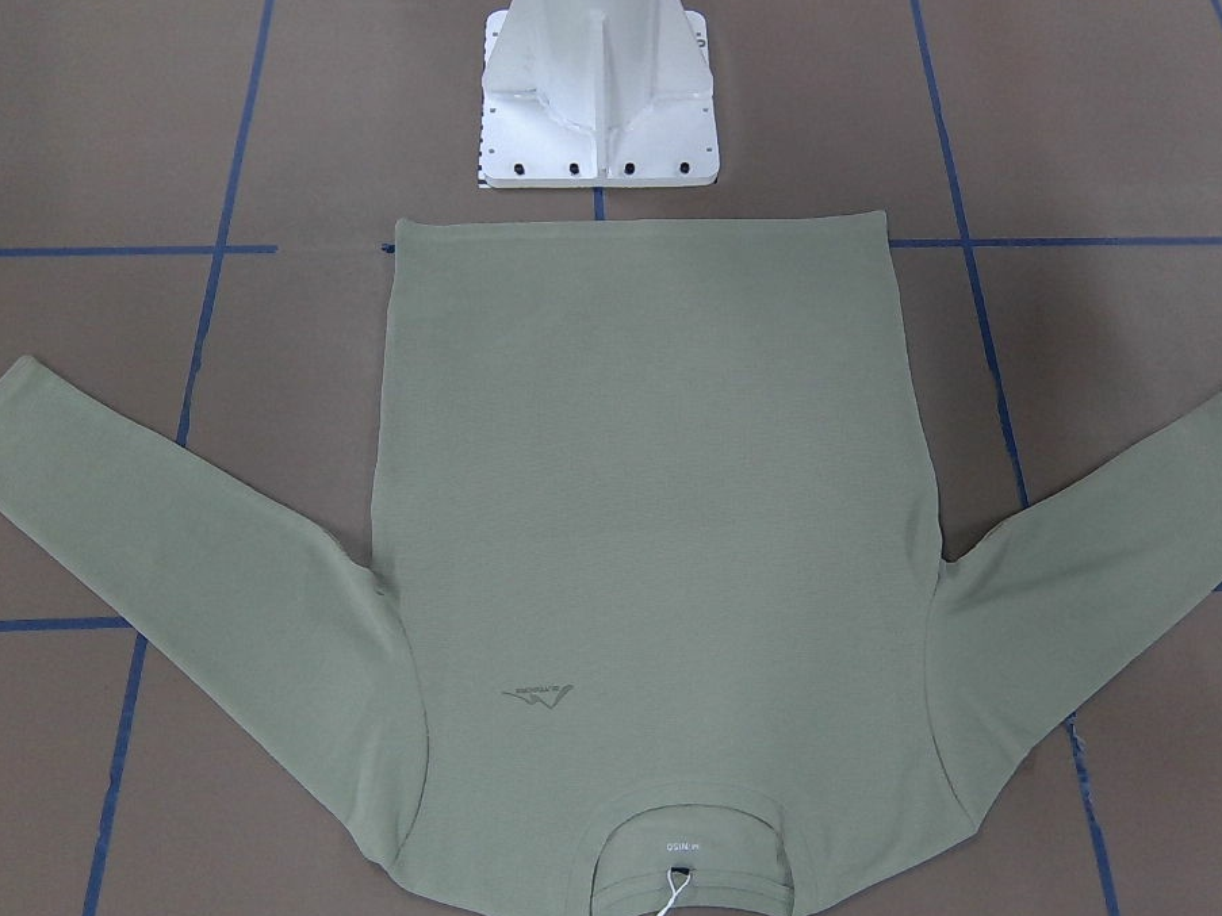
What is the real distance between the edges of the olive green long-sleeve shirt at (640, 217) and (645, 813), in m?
0.61
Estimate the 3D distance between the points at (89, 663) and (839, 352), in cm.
74.2
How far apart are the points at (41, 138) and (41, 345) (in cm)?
26.8
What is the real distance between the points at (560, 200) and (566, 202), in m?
0.006
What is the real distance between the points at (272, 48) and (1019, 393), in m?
0.93
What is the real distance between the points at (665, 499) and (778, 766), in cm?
25.9
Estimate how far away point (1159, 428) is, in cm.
93.2
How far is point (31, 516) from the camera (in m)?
0.84
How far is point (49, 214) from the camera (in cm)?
98.1
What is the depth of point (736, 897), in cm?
73.3
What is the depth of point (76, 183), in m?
1.01
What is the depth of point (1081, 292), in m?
1.00
